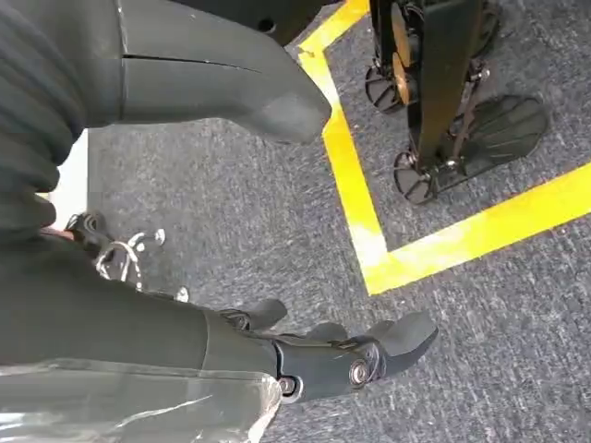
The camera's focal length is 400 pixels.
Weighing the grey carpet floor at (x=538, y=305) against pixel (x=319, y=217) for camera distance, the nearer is the grey carpet floor at (x=538, y=305).
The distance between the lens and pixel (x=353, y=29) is 0.763 m.
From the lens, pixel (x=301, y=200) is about 0.788 m away.
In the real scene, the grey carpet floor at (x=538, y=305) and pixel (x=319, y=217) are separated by 0.393 m, point to point.
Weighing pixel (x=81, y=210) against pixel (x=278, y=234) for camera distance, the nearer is pixel (x=278, y=234).
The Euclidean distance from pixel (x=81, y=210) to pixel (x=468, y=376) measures 1.389 m.
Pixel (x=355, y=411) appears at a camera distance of 0.639 m.
